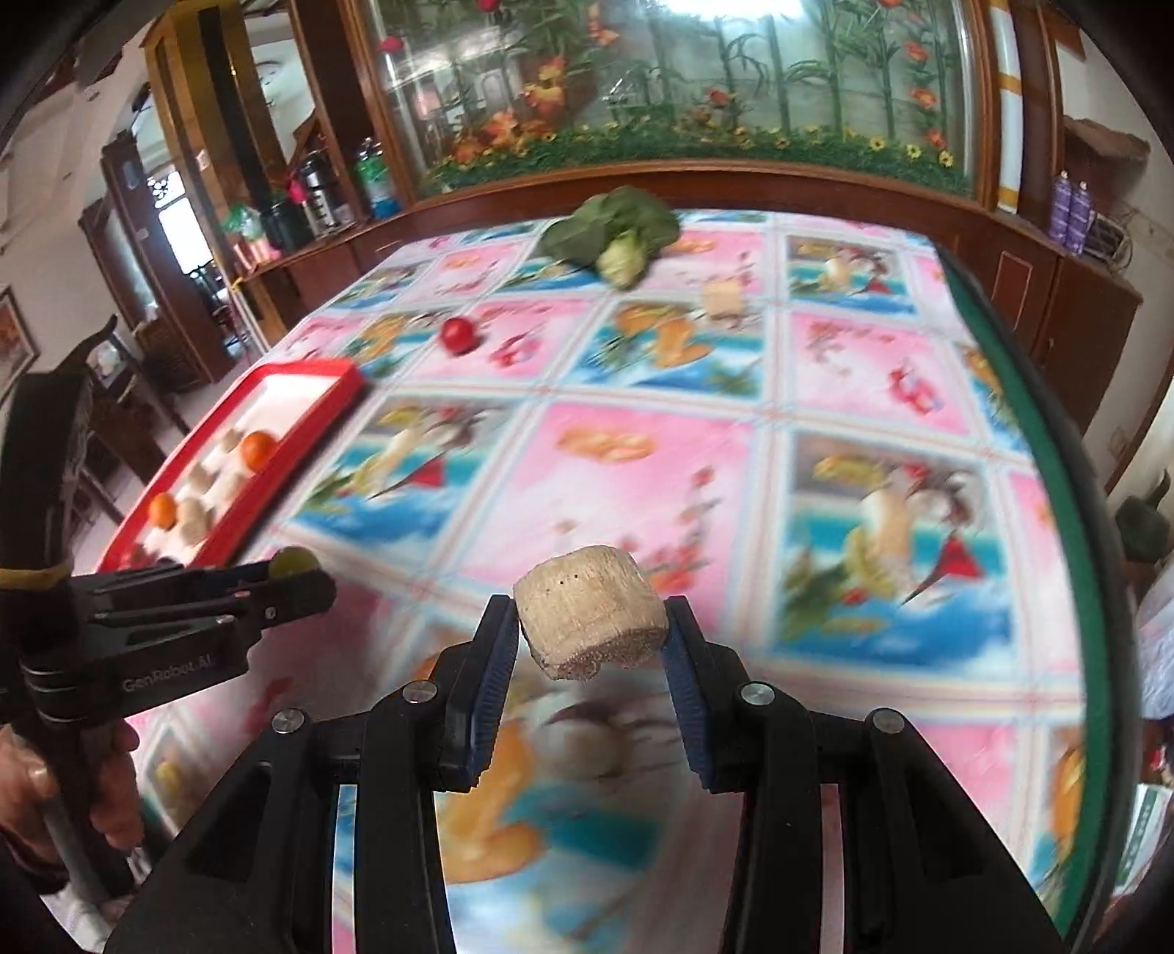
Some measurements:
the beige chunk at (588, 610) distance to camera ... 10.4cm
gripper opening for the beige chunk at (588, 610) ... 3.4cm
the tray z-depth ... 36.1cm
